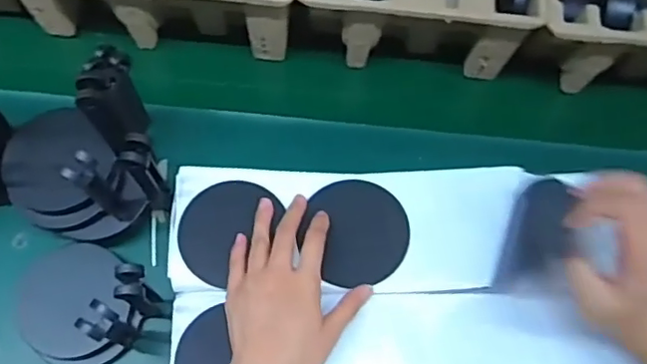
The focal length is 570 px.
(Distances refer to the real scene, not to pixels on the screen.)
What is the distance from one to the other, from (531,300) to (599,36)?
0.799ft

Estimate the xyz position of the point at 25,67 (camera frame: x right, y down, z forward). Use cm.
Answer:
(-41.8, -16.0, 80.2)

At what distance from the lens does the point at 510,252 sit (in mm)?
477

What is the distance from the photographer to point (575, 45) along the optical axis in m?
0.549

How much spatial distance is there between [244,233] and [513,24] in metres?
0.302

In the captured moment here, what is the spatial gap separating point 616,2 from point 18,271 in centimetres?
60.4

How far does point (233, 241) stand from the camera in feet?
1.565

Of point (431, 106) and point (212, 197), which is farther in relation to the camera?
point (431, 106)

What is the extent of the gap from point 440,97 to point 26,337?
480mm

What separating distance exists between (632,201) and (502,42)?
0.226 metres

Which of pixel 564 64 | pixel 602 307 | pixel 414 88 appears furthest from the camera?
pixel 414 88

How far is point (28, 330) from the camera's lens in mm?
480

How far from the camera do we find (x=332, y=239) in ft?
1.596

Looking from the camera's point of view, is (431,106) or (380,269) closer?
(380,269)

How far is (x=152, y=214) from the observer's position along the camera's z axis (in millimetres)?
534

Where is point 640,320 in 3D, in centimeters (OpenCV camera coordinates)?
(22.2, 9.8, 40.5)

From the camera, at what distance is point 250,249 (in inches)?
18.15

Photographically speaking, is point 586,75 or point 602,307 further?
point 586,75

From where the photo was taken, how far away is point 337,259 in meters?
0.477

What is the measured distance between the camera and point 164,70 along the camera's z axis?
648 millimetres

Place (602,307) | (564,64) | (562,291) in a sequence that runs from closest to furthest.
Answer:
(602,307) < (562,291) < (564,64)

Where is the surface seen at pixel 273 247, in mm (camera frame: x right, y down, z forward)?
(-41, 53, 457)
